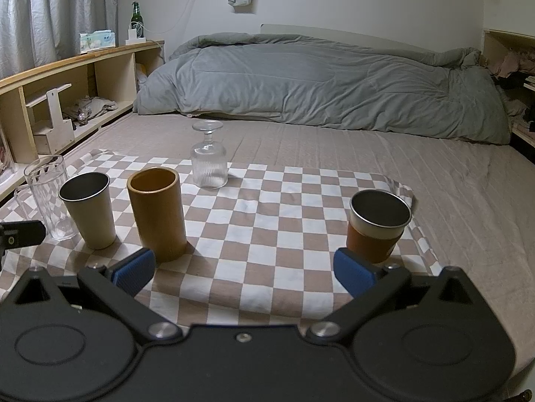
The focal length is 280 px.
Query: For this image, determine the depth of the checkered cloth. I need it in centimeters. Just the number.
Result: 42.4
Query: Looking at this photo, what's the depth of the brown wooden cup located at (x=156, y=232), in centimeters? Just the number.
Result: 34.7
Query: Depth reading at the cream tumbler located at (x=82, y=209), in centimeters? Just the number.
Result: 33.3
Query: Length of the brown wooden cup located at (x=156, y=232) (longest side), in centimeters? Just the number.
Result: 13.2
